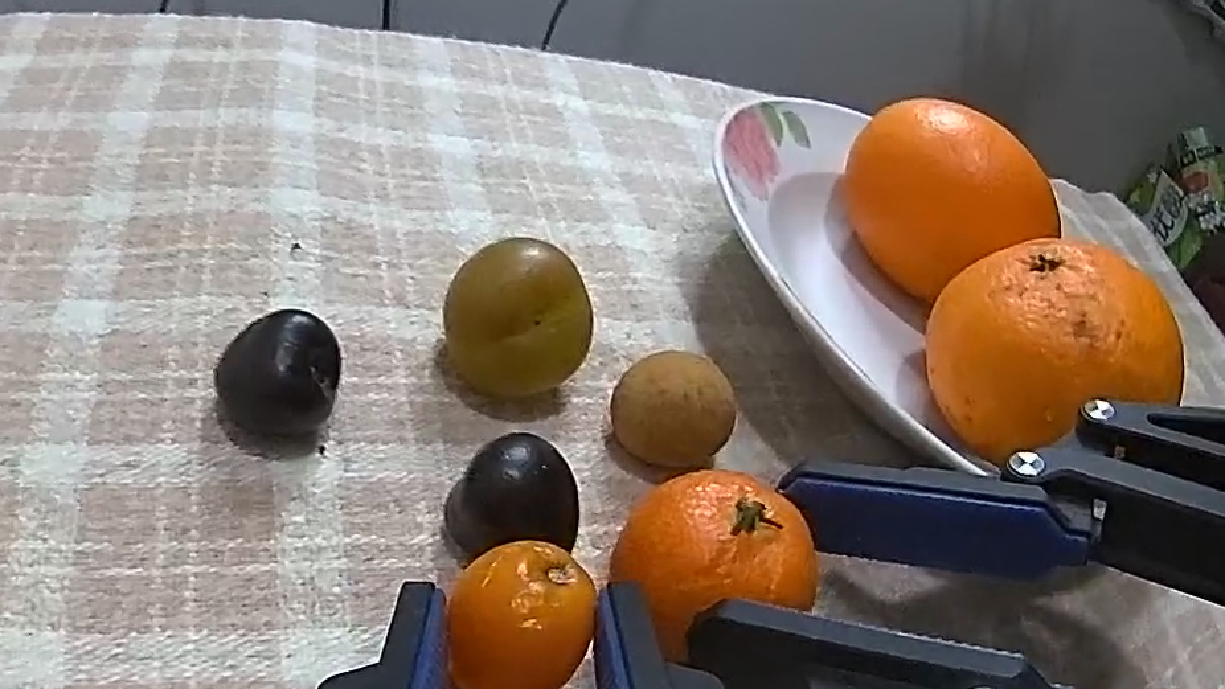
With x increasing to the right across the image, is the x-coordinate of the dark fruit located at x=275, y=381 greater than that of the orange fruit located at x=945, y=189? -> No
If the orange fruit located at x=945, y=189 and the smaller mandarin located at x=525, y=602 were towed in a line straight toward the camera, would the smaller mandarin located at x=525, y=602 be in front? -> Yes
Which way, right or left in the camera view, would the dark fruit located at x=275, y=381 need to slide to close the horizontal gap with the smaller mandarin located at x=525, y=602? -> Right
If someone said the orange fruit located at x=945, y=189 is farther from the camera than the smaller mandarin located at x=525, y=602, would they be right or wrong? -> Right
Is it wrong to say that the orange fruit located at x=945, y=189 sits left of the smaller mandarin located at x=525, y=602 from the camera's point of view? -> Yes
